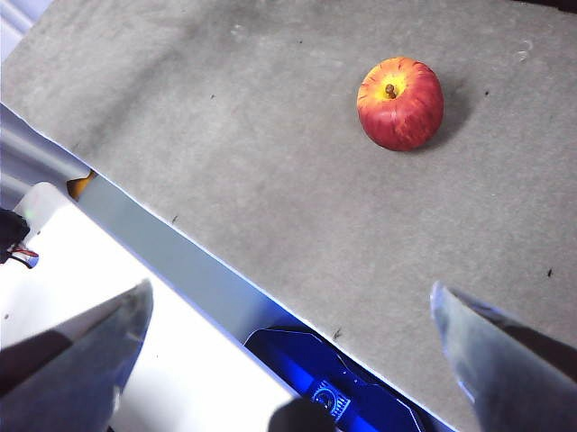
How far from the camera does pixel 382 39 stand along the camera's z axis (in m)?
0.430

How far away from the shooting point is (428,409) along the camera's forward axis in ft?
0.953

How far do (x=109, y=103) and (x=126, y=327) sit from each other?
53.4cm

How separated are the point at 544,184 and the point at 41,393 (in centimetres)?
34.6

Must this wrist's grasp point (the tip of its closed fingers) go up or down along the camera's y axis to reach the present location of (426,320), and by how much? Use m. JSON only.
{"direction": "down", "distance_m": 0.056}

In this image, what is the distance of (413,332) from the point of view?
0.313 metres

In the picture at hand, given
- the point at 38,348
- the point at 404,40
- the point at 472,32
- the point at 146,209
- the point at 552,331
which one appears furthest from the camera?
the point at 146,209

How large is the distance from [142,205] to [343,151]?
0.239 metres

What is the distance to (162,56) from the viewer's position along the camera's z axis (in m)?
0.561

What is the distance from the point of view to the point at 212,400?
346 mm

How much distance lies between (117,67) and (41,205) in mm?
223

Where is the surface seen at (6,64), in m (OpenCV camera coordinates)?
(-0.519, -0.271, 0.728)

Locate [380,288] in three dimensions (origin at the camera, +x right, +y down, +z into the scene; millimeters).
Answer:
(70, 61, 335)

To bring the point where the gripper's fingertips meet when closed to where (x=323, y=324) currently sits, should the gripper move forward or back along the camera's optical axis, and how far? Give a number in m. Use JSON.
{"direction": "forward", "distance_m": 0.208}

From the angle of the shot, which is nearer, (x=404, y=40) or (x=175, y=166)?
(x=404, y=40)

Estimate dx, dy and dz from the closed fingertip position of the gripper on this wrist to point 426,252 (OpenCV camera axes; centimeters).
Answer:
(10.7, 0.5, 19.8)

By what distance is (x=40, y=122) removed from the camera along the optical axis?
24.08 inches

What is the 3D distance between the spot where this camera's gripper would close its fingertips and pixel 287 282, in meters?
0.237

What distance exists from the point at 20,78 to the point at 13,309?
424 millimetres

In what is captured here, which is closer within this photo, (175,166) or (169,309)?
(169,309)

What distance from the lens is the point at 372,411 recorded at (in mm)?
902

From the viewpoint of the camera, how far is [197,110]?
495 millimetres

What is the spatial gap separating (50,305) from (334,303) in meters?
0.328

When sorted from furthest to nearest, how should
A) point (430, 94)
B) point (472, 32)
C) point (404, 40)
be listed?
point (404, 40) → point (472, 32) → point (430, 94)

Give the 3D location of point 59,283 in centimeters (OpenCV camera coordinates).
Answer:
(-26.9, 7.8, 46.7)

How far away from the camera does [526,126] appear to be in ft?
1.114

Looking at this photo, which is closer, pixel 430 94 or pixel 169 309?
pixel 430 94
